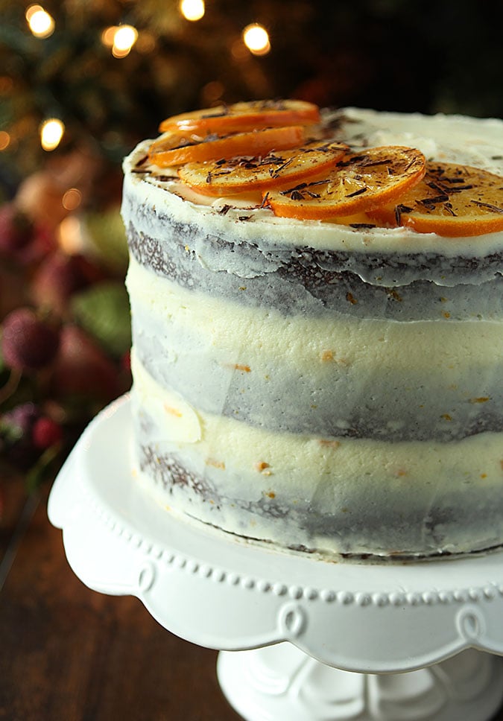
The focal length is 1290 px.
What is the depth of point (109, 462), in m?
0.581
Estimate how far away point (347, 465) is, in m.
0.502
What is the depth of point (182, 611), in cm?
50.7
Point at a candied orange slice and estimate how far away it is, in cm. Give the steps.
Location: (261, 169)
Edges: (185, 182), (346, 151)
Span in pixels = sqrt((346 - 185)**2 + (182 - 151)**2) = 164 px
Actual span ~ 6.3 cm
Distance = focal length * actual span / span in pixels = 1290 * 6.3 / 164 = 49.6 cm
